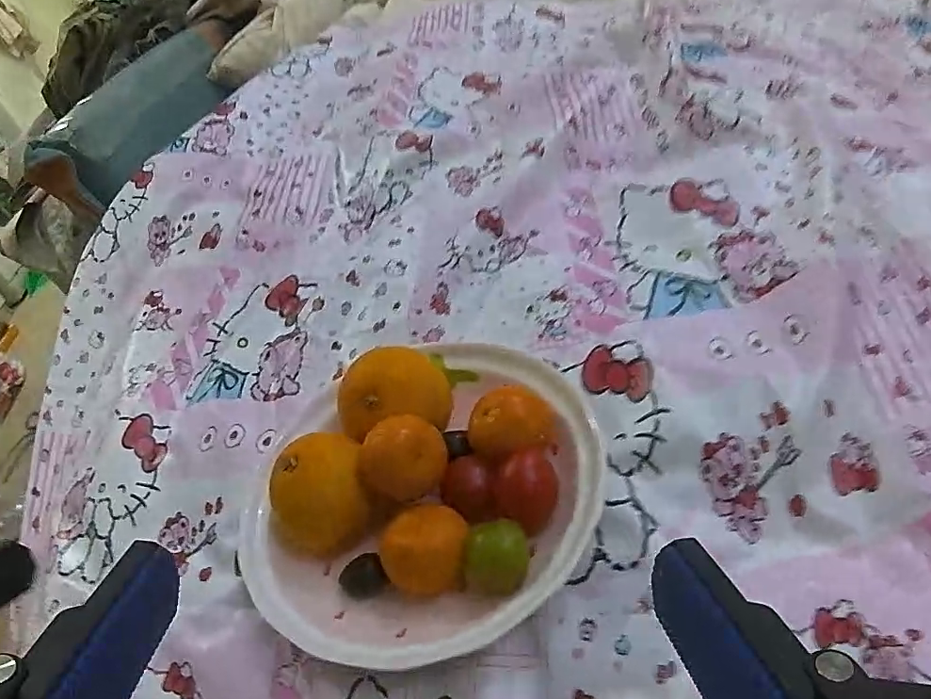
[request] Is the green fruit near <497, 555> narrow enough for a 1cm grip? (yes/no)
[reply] no
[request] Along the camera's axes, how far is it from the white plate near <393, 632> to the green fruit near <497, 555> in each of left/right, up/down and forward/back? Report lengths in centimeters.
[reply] 4.6cm to the right / 4.2cm up / 1.0cm back
